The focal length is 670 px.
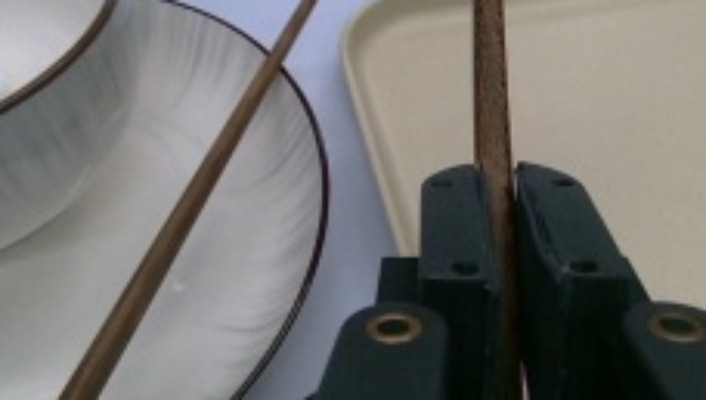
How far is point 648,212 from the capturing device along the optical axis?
0.668 feet

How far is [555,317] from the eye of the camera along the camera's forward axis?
7.5 cm

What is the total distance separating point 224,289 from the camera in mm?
188

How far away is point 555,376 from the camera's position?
0.250 ft

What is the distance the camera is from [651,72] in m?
0.242

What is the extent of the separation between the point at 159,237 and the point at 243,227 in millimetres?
24

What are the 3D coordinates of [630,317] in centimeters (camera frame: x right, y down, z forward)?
(3.0, 1.3, 7.0)

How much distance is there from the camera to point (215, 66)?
0.736 feet

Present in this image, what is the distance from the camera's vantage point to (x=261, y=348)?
0.155 metres

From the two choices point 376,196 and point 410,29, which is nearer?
point 376,196

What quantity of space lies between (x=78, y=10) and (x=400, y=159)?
0.341 feet

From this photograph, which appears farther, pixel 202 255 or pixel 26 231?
pixel 202 255

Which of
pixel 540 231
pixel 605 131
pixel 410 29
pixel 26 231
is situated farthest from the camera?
pixel 410 29

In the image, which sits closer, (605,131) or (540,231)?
(540,231)

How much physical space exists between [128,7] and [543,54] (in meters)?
0.150

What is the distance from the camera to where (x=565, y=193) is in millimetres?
92

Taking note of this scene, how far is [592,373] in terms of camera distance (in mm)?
75

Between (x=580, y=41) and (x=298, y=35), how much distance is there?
0.110 meters

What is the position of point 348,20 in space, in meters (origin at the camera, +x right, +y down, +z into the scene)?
(-0.001, -0.066, 0.247)

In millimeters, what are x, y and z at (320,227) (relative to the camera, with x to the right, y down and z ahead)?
(-8, 7, 170)

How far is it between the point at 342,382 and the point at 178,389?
12.0 cm

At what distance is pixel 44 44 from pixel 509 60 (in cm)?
15.5

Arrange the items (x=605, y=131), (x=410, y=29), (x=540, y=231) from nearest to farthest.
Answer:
(x=540, y=231)
(x=605, y=131)
(x=410, y=29)
